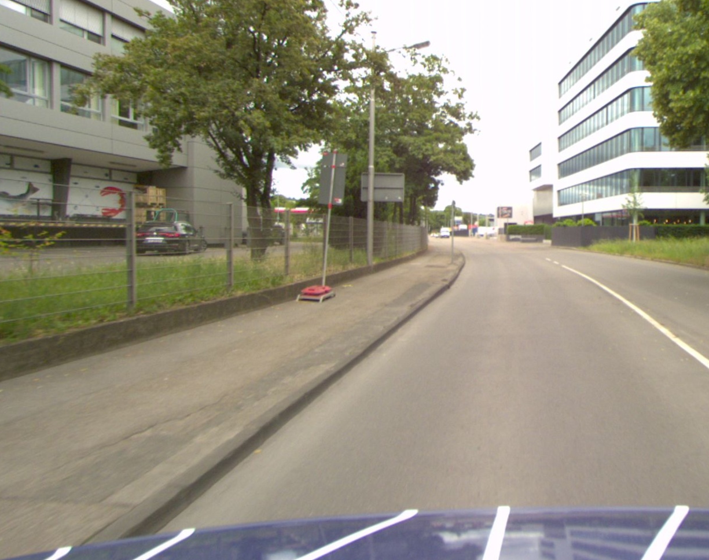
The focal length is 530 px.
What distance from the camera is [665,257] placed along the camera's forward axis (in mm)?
22684

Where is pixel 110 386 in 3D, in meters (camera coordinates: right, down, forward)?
(-2.40, 1.10, 6.61)

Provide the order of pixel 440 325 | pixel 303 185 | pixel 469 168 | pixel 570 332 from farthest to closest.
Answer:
1. pixel 303 185
2. pixel 469 168
3. pixel 440 325
4. pixel 570 332

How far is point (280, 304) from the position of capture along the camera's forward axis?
1199 centimetres

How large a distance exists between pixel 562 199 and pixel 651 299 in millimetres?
58500

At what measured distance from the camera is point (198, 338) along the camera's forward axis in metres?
9.01

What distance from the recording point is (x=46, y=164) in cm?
2912

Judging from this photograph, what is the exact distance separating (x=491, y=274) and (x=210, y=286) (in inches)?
487

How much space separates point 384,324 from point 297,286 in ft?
11.1

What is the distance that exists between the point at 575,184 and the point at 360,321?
55.2 m

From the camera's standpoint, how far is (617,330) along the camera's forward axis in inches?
349

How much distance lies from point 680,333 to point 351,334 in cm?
575

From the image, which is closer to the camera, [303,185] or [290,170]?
[290,170]

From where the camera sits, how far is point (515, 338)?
8376mm

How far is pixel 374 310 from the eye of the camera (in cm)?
1221

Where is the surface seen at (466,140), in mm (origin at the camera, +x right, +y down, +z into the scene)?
(7428, -9178, 33761)

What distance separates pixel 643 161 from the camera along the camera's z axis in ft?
132

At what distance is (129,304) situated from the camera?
318 inches

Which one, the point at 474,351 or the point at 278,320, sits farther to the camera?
the point at 278,320

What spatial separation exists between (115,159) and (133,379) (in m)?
25.7

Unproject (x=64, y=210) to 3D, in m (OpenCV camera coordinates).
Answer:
(-12.93, -3.46, 29.69)

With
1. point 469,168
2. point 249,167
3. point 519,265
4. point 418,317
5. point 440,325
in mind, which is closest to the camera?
point 440,325

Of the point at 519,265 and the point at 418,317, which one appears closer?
the point at 418,317
